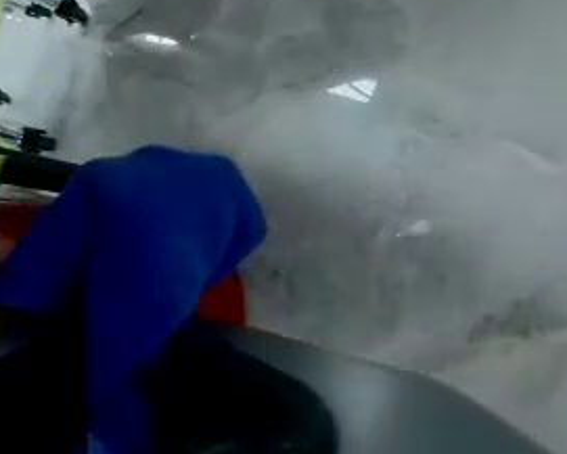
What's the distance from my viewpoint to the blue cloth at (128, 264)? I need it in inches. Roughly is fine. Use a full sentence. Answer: The camera sees the blue cloth at (128, 264) at a depth of 3 inches.
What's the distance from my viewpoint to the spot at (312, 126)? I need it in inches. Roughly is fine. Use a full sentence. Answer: The camera sees the spot at (312, 126) at a depth of 7 inches.
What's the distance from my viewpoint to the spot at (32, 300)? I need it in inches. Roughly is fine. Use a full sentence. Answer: The camera sees the spot at (32, 300) at a depth of 3 inches.
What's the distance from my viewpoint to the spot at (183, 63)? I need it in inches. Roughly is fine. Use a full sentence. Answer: The camera sees the spot at (183, 63) at a depth of 8 inches.
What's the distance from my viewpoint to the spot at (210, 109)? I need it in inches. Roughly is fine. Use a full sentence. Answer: The camera sees the spot at (210, 109) at a depth of 8 inches.
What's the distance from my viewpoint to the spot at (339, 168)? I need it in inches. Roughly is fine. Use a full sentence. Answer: The camera sees the spot at (339, 168) at a depth of 6 inches.
